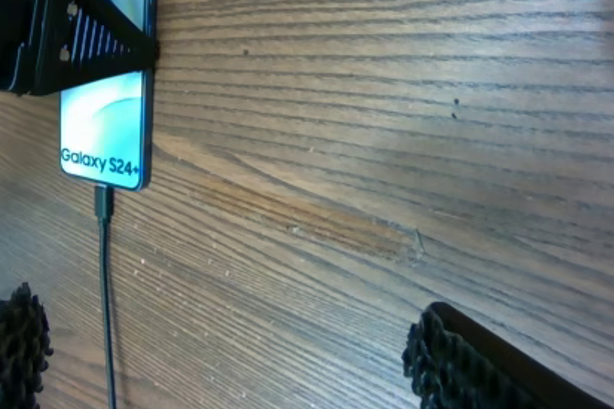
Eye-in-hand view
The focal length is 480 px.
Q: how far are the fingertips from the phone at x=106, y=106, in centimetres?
22.8 cm
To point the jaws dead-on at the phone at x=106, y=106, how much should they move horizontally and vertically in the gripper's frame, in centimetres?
left 8.5 cm / down 2.9 cm
